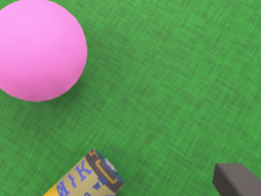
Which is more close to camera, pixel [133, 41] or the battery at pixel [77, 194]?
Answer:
The battery at pixel [77, 194]
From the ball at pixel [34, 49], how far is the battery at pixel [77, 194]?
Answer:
Approximately 76 millimeters
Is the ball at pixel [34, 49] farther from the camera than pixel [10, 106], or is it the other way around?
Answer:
Pixel [10, 106]
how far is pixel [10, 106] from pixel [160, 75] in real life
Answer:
Approximately 101 millimeters
